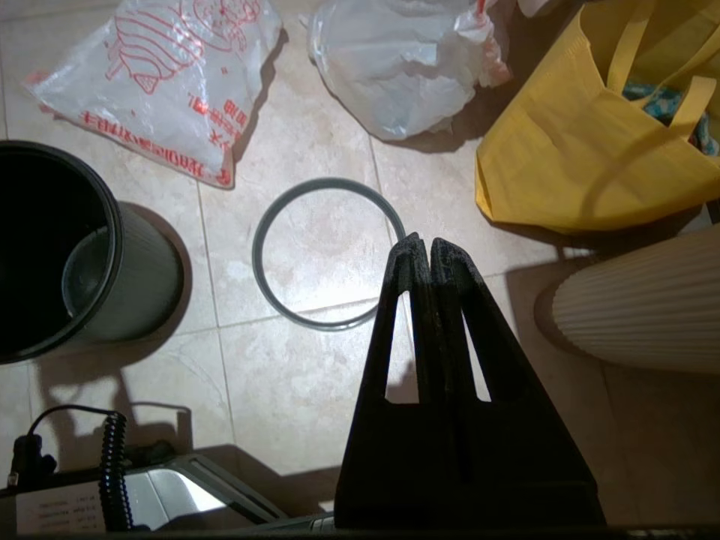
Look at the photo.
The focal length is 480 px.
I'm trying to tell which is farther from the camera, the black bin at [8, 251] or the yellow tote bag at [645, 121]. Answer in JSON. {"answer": "black bin"}
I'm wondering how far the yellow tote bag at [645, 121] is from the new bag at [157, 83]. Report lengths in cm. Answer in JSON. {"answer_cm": 66.2}
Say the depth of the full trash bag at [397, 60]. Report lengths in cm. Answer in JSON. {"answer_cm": 68.5}
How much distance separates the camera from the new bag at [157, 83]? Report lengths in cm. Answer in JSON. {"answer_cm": 74.0}
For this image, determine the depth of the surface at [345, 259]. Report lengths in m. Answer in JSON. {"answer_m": 0.812}
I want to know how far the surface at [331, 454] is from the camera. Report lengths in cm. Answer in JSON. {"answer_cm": 76.3}
